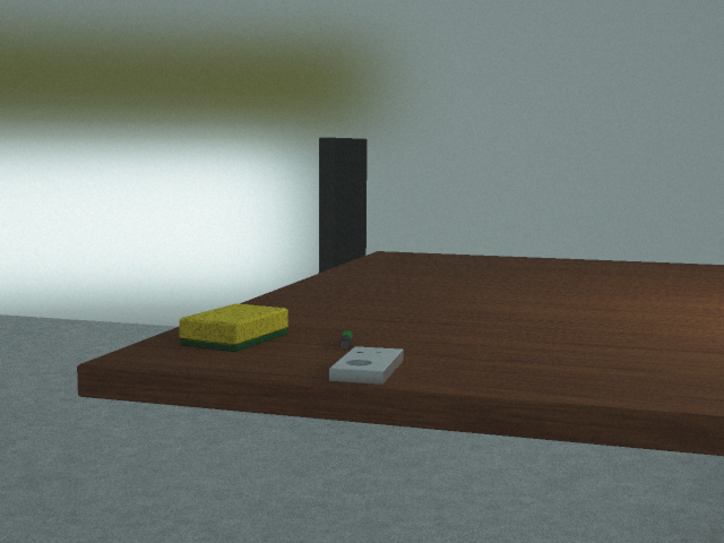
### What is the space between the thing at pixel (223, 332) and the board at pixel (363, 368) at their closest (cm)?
11

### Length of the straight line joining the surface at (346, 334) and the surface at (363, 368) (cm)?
15

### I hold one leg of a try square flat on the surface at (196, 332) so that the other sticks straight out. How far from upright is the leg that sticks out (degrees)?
90

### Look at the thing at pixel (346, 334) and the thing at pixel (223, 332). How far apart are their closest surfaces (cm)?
6

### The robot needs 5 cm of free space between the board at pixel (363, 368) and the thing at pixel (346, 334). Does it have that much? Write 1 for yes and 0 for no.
0

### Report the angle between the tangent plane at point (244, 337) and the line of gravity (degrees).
3

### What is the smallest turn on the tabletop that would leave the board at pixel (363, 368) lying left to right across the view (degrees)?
77

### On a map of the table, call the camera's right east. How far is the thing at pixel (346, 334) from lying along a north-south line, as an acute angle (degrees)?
2

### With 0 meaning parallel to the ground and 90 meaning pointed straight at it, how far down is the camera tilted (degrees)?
7

